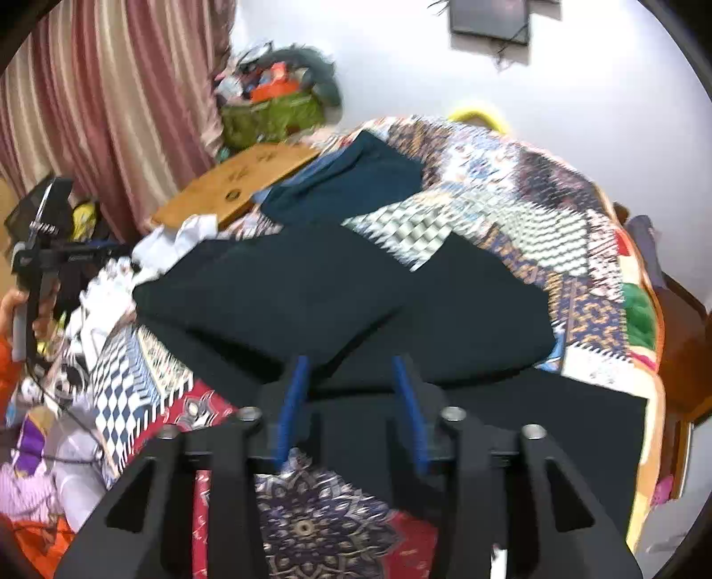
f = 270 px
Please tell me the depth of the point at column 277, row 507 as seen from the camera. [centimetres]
12

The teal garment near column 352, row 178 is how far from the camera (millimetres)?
541

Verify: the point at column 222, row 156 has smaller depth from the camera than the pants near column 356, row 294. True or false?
False.

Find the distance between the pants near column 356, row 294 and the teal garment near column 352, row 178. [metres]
0.38

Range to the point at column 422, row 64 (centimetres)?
106

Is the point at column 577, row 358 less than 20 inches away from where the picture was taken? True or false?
True.

